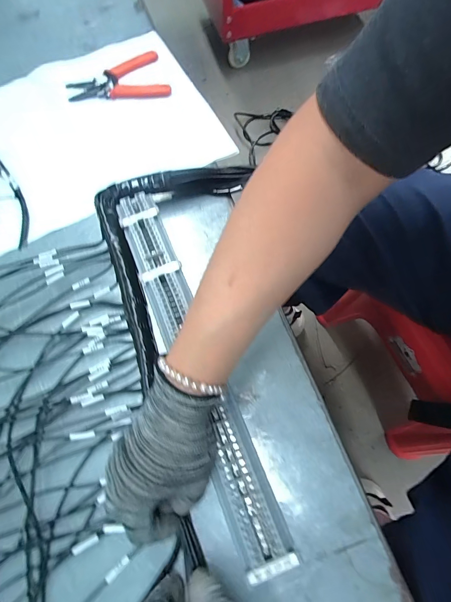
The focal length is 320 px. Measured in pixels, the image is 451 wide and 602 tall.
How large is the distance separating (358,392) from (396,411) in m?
0.09

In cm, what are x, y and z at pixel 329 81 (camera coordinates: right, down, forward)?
(6.1, -13.0, 18.8)

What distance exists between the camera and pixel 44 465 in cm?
29.3

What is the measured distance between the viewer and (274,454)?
0.995 ft

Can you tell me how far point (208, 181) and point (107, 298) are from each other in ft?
0.61

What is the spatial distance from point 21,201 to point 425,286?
1.683ft

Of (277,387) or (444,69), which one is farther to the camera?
(277,387)

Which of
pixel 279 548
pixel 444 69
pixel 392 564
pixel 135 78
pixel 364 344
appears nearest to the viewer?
pixel 444 69

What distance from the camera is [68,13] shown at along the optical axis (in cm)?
57.0

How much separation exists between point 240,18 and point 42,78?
0.81 metres

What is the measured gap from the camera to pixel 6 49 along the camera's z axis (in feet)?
1.77

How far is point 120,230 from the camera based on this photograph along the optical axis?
0.35m

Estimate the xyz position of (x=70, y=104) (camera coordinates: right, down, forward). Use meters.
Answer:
(-0.237, -0.299, 0.486)

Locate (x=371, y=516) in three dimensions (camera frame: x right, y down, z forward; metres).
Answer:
(0.131, 0.194, 0.287)

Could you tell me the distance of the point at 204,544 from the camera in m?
0.28

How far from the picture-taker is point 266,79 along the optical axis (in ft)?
3.88

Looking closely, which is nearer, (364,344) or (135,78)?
(135,78)

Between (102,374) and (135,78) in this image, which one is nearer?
(102,374)

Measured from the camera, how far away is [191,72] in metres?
1.18

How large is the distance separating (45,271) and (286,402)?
11.71 inches

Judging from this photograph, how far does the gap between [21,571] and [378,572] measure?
1.006 ft

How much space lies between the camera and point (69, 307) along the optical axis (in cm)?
36.3

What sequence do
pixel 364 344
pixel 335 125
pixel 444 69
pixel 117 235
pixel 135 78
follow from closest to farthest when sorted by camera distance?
pixel 444 69, pixel 335 125, pixel 117 235, pixel 135 78, pixel 364 344
